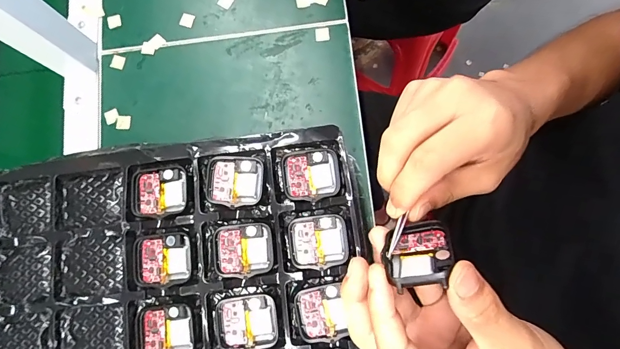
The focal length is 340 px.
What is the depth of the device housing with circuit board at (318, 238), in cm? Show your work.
Endpoints: (288, 243), (348, 242)
Actual size: about 4.4 cm
Apparent size = sqrt((348 - 288)^2 + (243 - 242)^2) = 60 px
Depth = focal length * actual size / apparent size = 340 * 4.4 / 60 = 24.9 cm
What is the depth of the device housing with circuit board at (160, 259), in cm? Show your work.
Endpoints: (136, 259), (191, 259)
Actual size: about 4.0 cm
Apparent size = 191 - 136 = 55 px
Depth = focal length * actual size / apparent size = 340 * 4.0 / 55 = 24.7 cm
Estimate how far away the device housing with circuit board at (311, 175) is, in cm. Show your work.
Endpoints: (283, 175), (339, 175)
Actual size: about 4.3 cm
Apparent size = 339 - 283 = 56 px
Depth = focal length * actual size / apparent size = 340 * 4.3 / 56 = 26.1 cm
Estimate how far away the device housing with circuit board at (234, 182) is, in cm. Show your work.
Endpoints: (207, 183), (263, 182)
Actual size: about 4.2 cm
Apparent size = sqrt((263 - 207)^2 + (183 - 182)^2) = 56 px
Depth = focal length * actual size / apparent size = 340 * 4.2 / 56 = 25.5 cm
